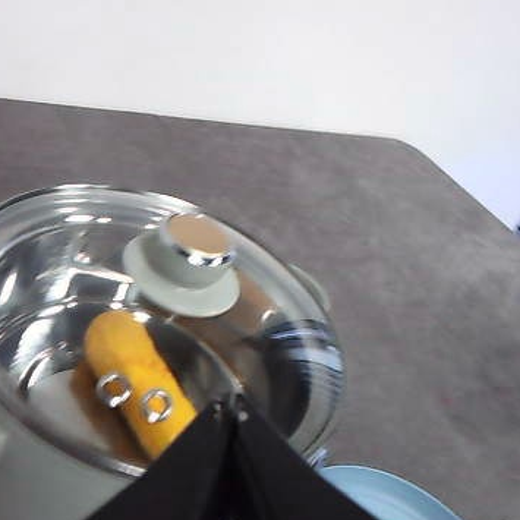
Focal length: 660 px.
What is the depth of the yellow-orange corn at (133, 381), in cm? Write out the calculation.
Actual span ≈ 4.9 cm
Opposite edges: (102, 400), (167, 363)
Apparent span = √((167 - 102)² + (400 - 363)²) = 75 px
Depth = focal length · actual span / apparent span = 660 · 4.9 / 75 = 43.1 cm
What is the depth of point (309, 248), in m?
0.80
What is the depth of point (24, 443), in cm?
30.9
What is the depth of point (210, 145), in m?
0.91
